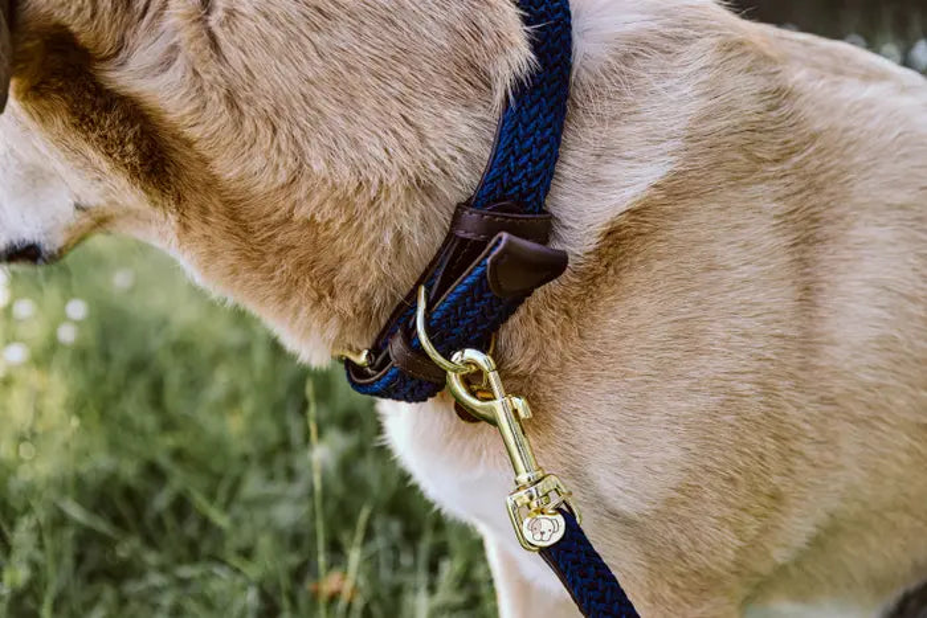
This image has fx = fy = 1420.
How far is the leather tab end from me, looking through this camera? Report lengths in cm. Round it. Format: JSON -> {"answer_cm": 49}
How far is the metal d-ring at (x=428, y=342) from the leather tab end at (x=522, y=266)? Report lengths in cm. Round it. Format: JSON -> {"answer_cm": 4}
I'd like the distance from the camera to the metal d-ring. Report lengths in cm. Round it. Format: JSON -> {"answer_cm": 50}
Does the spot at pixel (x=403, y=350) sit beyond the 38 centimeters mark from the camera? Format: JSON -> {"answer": true}
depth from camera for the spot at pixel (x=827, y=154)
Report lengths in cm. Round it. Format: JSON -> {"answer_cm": 55}
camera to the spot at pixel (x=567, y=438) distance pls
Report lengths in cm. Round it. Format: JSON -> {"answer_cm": 53}
